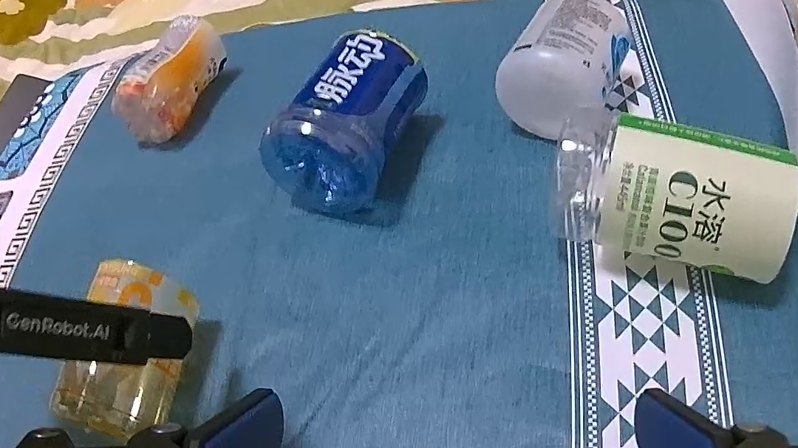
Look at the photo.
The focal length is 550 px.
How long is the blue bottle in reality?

0.104m

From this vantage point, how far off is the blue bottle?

0.251m

